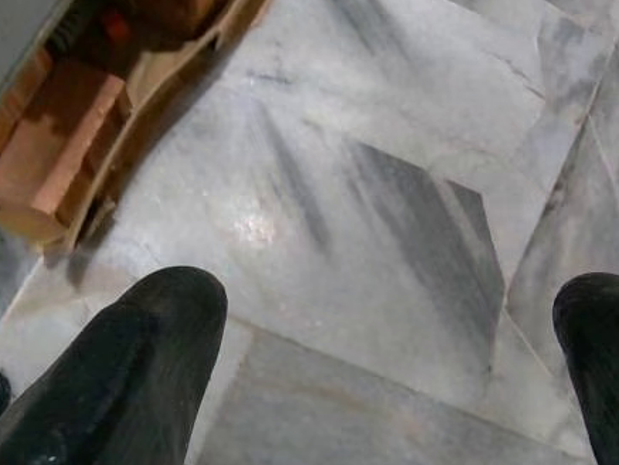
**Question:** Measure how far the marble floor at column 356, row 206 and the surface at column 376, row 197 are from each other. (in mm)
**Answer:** Approx. 34 millimetres

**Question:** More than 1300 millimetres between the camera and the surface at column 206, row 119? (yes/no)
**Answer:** No

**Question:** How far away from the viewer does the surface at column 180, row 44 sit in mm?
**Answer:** Approx. 853 millimetres

